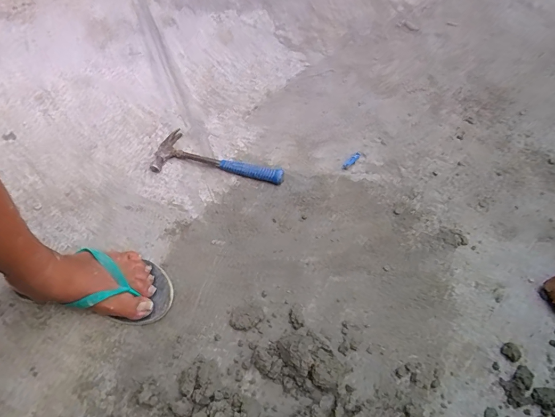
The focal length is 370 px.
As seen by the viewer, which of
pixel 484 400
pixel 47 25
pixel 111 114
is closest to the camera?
pixel 484 400

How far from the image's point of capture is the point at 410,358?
0.543 metres

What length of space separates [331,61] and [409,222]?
48.8 cm

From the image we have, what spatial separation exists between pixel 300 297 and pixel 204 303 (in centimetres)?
15.4

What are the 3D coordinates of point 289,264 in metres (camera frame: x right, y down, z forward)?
(0.020, 0.096, 0.630)

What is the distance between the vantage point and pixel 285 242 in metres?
0.653

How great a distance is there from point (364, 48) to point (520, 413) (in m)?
0.824

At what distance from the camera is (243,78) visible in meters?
0.903

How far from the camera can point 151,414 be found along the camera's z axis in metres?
0.510

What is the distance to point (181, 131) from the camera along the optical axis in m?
0.806

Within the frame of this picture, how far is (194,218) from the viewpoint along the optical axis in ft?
2.233

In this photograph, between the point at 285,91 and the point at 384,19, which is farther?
the point at 384,19

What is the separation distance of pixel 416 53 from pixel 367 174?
39.8cm

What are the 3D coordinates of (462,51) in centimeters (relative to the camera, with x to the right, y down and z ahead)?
(46.0, -39.0, 92.0)

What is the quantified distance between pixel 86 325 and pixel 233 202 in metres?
0.315

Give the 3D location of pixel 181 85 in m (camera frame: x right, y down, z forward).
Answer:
(-0.234, -0.302, 0.905)

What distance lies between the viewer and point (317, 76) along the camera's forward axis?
0.907m

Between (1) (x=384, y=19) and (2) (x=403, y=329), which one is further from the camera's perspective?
(1) (x=384, y=19)

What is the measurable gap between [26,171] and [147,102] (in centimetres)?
29.1

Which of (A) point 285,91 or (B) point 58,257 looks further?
(A) point 285,91

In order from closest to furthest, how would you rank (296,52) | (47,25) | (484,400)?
(484,400)
(296,52)
(47,25)

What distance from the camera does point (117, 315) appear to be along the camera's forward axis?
0.571 m

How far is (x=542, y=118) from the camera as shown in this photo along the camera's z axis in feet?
2.637
